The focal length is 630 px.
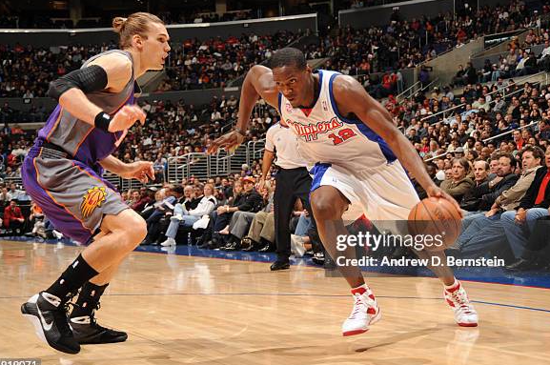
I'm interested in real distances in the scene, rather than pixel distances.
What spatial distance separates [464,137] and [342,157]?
941 cm

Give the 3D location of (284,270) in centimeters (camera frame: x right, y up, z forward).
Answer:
(11, -99, 708)

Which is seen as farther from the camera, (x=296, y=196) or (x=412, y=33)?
(x=412, y=33)

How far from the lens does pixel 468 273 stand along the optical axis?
21.0 ft

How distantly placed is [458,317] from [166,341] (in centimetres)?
169

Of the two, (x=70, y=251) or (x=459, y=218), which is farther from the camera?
(x=70, y=251)

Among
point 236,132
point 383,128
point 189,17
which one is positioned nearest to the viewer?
point 383,128

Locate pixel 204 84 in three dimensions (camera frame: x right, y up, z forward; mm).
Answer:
(-3189, 4439, 28470)

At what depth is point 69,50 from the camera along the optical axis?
31.4m

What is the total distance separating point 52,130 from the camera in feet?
10.5

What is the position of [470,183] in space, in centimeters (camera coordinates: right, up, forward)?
(222, -1, 716)

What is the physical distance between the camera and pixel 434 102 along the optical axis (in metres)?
16.9

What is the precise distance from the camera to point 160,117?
2676cm

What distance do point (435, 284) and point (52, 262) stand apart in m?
5.42

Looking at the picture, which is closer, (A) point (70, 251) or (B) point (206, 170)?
(A) point (70, 251)

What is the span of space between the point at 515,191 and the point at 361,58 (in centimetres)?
1906

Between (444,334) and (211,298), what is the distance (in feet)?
6.87

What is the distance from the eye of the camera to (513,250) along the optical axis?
633 centimetres

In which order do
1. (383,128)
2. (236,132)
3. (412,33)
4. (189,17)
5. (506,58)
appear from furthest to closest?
(189,17), (412,33), (506,58), (236,132), (383,128)

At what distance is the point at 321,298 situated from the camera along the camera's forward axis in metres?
4.90

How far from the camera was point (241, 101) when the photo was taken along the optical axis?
4.45 meters

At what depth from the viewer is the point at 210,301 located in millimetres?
4847

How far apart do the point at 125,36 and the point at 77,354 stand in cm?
167
